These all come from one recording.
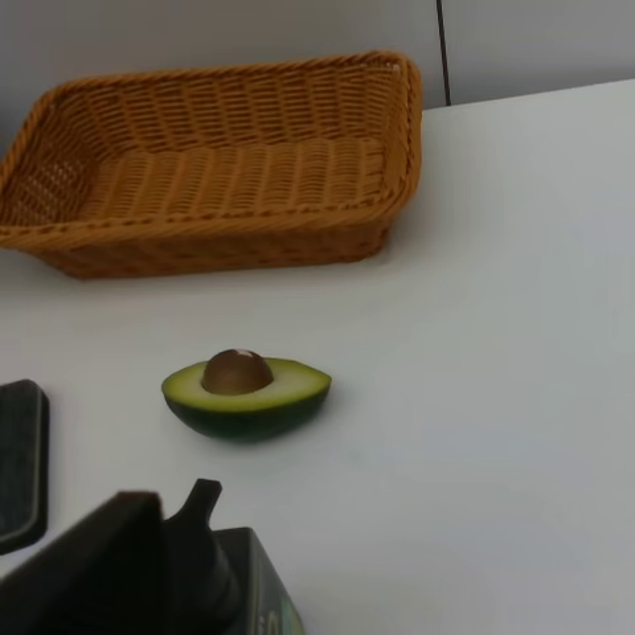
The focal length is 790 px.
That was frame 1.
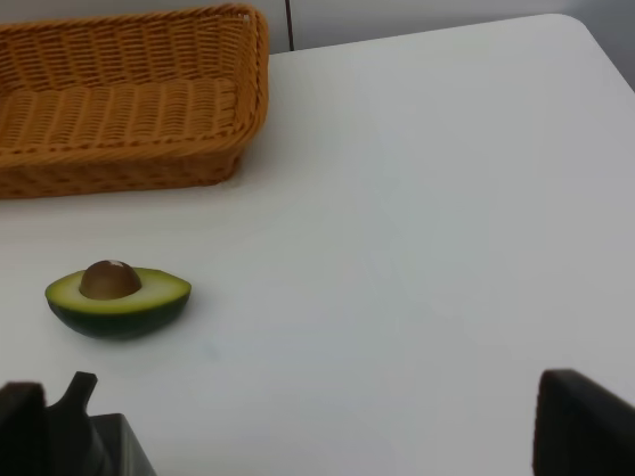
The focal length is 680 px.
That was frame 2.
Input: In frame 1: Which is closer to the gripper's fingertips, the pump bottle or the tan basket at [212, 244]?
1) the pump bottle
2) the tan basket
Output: 1) the pump bottle
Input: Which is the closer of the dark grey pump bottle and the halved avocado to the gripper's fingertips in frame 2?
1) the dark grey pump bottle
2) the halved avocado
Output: 1) the dark grey pump bottle
